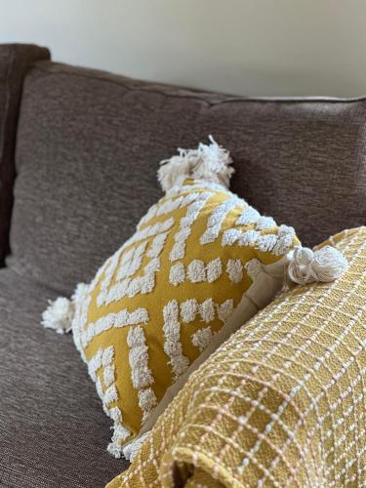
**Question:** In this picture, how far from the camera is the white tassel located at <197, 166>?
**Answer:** 2.06 m from the camera.

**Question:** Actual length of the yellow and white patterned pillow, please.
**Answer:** 0.39 m or so.

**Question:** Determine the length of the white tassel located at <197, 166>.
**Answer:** It's about 0.14 m long.

